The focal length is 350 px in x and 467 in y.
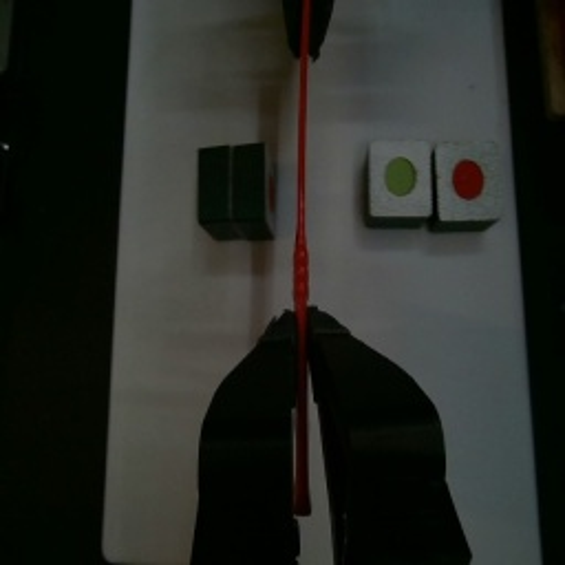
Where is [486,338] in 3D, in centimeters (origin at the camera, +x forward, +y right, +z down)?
(21.6, 12.7, 2.6)

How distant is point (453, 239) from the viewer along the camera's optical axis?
0.225 m

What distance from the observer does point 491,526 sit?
0.204 metres

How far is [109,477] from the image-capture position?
0.238 metres

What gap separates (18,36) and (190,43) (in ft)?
0.490

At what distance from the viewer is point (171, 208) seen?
0.837ft

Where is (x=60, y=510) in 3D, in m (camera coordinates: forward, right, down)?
(0.240, -0.157, 0.120)

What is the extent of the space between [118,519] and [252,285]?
151 mm

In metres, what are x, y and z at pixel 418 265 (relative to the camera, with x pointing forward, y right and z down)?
(0.226, 0.088, -0.009)

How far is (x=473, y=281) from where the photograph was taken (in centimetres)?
22.0

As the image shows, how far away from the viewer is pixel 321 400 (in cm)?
11.0

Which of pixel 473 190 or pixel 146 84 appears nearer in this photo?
pixel 473 190

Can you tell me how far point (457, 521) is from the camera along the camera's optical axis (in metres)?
0.066

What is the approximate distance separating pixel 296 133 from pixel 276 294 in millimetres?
88

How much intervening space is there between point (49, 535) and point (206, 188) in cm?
21.2

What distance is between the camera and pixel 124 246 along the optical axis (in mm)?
256

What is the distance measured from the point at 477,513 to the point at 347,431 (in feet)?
0.611

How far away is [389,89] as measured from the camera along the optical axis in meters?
0.242

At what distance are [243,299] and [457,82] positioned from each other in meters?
0.186
